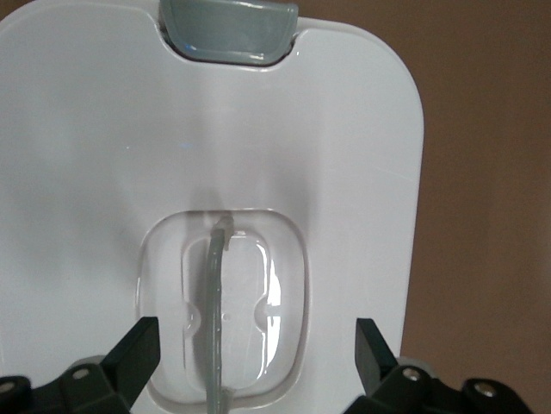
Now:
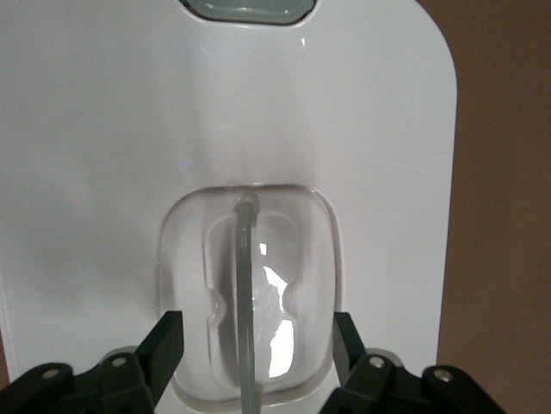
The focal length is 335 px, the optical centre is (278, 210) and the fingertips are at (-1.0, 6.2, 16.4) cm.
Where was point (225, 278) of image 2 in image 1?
[201, 293]
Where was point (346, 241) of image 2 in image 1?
[314, 260]
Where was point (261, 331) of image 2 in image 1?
[232, 342]
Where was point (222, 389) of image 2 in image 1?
[195, 393]
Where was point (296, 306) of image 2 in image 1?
[266, 320]
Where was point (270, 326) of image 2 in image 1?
[241, 337]
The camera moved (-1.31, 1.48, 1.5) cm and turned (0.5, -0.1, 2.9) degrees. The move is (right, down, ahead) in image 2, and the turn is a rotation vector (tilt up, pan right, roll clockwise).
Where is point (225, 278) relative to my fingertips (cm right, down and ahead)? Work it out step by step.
Match in image 1: (201, 293)
Lens distortion: small
Without the rotation = (201, 293) rotated by (-0.5, 0.1, -2.9) degrees = (206, 300)
Disparity in y = 300 - 278 = 22 px
Pixels from centre = 300 - 210 = 90 px
Depth = (focal length * move down - pixels from centre * move ahead) / disparity = (335 * 1.48 - 90 * 1.5) / 22 = (495.8 - 135) / 22 = 360.8 / 22 = 16.4 cm
Right of the camera = (x - centre x) * depth / focal length = (225 - 278) * 16.4 / 335 = -2.6 cm
Down from the camera = (y - centre y) * depth / focal length = (278 - 210) * 16.4 / 335 = 3.3 cm
From the fingertips = (right, down, depth) - fingertips = (-2.6, 3.3, 16.4) - (-1.0, 6.2, 16.4) = (-1.6, -2.9, 0.0) cm
Between the fingers? no
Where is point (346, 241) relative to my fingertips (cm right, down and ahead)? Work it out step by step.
Match in image 1: (314, 260)
Lens distortion: small
Without the rotation = (314, 260) rotated by (-0.5, 0.1, -2.9) degrees = (317, 261)
Disparity in x = 317 - 346 = -29 px
Pixels from centre = 317 - 278 = 39 px
Depth = (focal length * move right - pixels from centre * move ahead) / disparity = (335 * (-1.31) - 39 * 1.5) / (-29) = (-438.85 - 58.5) / (-29) = -497.35 / (-29) = 17.2 cm
Right of the camera = (x - centre x) * depth / focal length = (346 - 278) * 17.2 / 335 = 3.5 cm
Down from the camera = (y - centre y) * depth / focal length = (241 - 210) * 17.2 / 335 = 1.6 cm
From the fingertips = (right, down, depth) - fingertips = (3.5, 1.6, 17.2) - (-1.0, 6.2, 16.4) = (4.5, -4.6, 0.8) cm
Between the fingers? no
